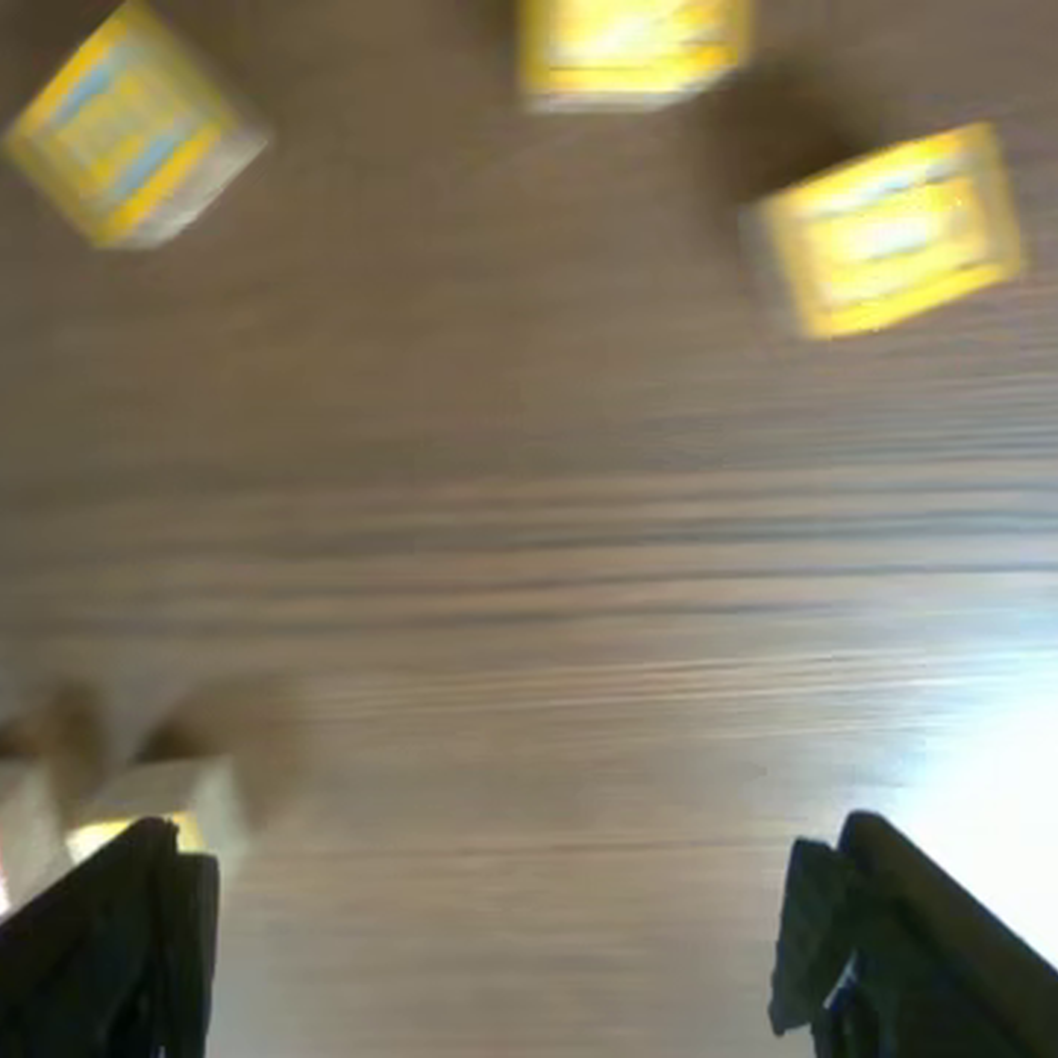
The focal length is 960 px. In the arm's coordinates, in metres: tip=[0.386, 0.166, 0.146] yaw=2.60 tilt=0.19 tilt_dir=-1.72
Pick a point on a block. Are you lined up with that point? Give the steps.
Block: at (889, 236)
Where the gripper would land: (493, 512)
Offset right in the image: about 0.079 m
Offset up in the image: about 0.066 m
Image right, in the arm's axes = (cos(yaw), sin(yaw)) = (cos(2.60), sin(2.60)) = (-0.857, 0.516)
Image up, in the arm's axes = (-sin(yaw), cos(yaw)) = (-0.516, -0.857)
Move = offset right * image right + offset up * image up = 0.079 * (-0.857, 0.516) + 0.066 * (-0.516, -0.857) = (-0.102, -0.016) m
Target = tip + move = (0.386, 0.166) + (-0.102, -0.016) = (0.284, 0.150) m
Length of the move = sqrt((-0.102)^2 + (-0.016)^2) = 0.103 m
Lined up (within 0.02 m)? 0.103 >= 0.02, so no
